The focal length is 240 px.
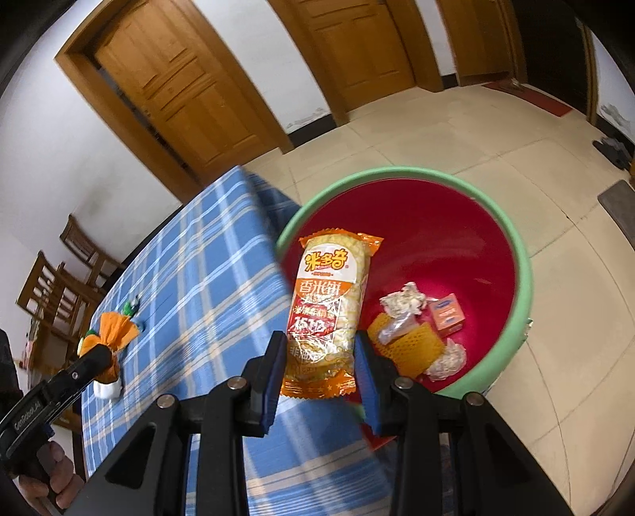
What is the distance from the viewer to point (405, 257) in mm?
348

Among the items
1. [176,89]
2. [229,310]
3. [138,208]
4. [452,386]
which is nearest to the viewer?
[452,386]

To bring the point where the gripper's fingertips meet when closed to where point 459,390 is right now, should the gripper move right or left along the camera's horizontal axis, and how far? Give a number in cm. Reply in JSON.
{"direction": "right", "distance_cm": 7.9}

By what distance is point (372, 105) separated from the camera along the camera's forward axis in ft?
5.085

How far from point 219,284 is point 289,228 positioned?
98mm

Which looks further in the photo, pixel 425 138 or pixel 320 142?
pixel 320 142

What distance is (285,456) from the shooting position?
0.116m

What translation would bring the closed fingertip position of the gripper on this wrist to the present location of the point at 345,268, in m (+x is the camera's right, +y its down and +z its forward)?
(0.013, -0.041, 0.000)

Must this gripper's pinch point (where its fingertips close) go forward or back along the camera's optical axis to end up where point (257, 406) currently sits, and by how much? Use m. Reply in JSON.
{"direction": "back", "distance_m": 0.058}

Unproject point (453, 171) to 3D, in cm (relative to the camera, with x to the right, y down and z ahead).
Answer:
(60.0, -46.2, 88.9)

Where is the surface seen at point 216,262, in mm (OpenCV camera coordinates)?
(-111, -14, 249)

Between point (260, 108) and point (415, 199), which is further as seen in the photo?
point (260, 108)

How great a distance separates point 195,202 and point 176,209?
1.698m

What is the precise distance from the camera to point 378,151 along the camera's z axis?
1175 millimetres

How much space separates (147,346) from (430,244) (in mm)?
391

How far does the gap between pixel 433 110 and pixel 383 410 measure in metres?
1.798

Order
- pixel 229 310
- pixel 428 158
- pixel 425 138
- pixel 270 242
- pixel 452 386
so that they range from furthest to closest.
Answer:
pixel 425 138 > pixel 428 158 > pixel 270 242 > pixel 229 310 > pixel 452 386

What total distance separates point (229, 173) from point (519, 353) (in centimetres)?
80.8

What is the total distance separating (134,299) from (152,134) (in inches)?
79.03

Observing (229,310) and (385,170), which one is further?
(385,170)

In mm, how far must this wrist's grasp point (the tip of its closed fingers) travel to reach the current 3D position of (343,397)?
38

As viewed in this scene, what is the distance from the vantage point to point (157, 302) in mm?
274

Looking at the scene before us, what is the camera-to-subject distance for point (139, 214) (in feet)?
5.316

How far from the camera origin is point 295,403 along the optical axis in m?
0.134

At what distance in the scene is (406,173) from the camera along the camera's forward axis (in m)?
0.230

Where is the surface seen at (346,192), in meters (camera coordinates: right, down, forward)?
(0.032, -0.095, 0.265)

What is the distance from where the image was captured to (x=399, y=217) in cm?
28.6
